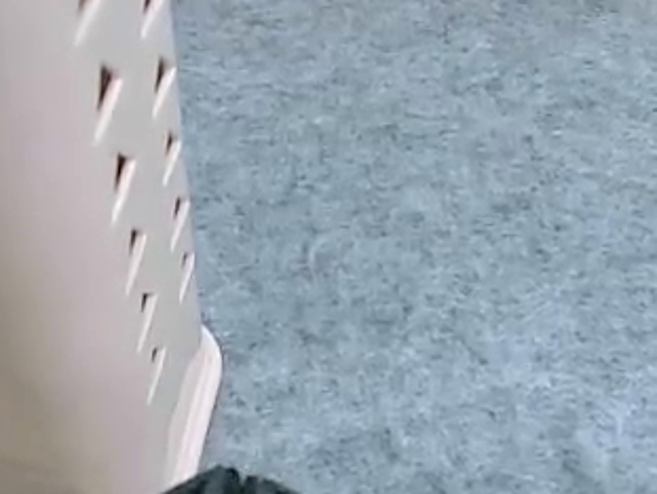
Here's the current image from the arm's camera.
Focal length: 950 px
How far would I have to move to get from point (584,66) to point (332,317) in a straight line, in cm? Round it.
approximately 15 centimetres
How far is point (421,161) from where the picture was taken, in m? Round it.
approximately 0.30 metres
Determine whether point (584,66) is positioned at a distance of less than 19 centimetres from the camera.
no
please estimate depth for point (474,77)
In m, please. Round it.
approximately 0.34 metres
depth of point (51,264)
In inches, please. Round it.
approximately 6 inches
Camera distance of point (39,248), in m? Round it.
approximately 0.14 metres
